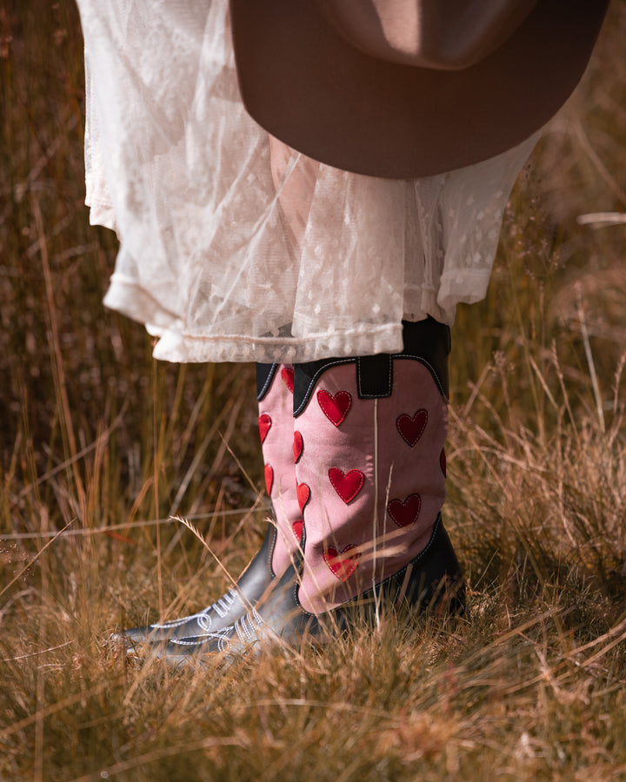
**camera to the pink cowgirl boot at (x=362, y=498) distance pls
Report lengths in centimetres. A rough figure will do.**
113 cm

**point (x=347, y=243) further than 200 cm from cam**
No

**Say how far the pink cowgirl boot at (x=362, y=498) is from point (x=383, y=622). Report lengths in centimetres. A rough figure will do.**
12 cm

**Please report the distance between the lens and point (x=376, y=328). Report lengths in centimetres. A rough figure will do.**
100 cm

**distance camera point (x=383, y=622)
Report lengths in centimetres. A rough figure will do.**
109 cm

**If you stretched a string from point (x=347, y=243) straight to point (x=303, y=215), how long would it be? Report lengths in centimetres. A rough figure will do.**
5 cm

